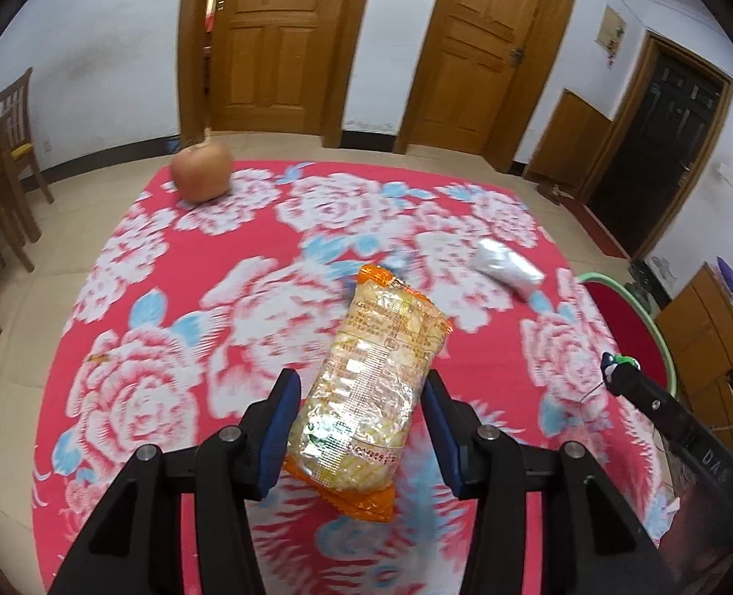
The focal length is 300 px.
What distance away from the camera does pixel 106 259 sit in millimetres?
203

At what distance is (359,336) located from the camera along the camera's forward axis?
0.114 m

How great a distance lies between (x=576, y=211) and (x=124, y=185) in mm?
3224

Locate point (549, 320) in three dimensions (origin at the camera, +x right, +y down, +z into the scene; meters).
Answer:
(0.182, 0.023, 0.259)

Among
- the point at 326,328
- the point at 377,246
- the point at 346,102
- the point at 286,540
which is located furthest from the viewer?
the point at 346,102

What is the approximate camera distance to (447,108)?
1.778 meters

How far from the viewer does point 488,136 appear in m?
2.034

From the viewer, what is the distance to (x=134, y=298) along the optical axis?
0.613 ft

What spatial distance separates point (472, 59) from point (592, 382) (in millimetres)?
2183

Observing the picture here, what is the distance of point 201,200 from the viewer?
0.266 metres

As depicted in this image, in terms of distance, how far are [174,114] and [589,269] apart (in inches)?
102.18

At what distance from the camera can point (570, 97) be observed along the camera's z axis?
146.8 centimetres

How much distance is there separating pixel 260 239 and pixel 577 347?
323 mm

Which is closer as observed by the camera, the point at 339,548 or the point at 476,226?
the point at 339,548

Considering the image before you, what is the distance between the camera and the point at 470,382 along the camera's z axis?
0.199m

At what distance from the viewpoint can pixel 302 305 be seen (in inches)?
8.52

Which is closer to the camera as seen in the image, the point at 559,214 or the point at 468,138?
the point at 559,214

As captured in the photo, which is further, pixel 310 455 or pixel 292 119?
pixel 292 119

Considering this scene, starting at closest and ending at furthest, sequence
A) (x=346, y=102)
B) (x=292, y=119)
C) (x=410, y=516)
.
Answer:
(x=410, y=516) → (x=346, y=102) → (x=292, y=119)

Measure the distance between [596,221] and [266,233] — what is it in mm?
2880

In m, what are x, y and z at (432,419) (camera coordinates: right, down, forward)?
(0.023, 0.042, 0.096)

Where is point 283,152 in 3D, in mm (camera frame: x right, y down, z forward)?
(-472, -833, 1534)

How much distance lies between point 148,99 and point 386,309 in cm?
191.5
